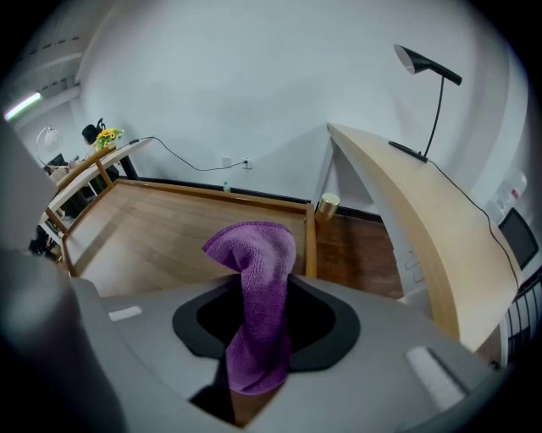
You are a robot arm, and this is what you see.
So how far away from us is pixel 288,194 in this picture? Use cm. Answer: ~105.8 cm
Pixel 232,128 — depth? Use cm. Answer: ~78.8 cm
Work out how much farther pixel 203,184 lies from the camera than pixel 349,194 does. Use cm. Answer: ~33.2 cm
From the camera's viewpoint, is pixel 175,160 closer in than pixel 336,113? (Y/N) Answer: N
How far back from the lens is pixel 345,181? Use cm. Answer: ~82.2 cm
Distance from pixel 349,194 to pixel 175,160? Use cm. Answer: ~166.9 cm
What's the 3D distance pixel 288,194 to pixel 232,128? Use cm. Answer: ~67.4 cm
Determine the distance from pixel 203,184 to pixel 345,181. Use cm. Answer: ~129.4 cm
